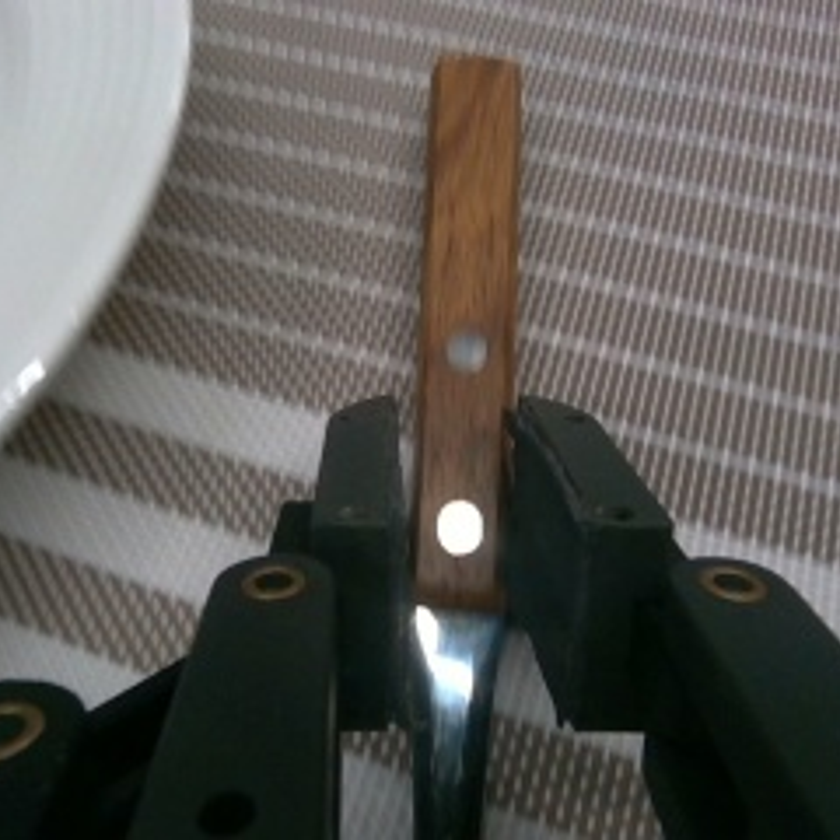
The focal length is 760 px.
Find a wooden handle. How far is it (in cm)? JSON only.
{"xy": [467, 344], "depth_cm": 9.8}
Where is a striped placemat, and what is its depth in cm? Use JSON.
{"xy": [761, 183], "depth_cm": 13.8}
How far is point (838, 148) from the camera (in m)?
0.14
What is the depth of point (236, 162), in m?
0.14
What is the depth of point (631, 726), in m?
0.07
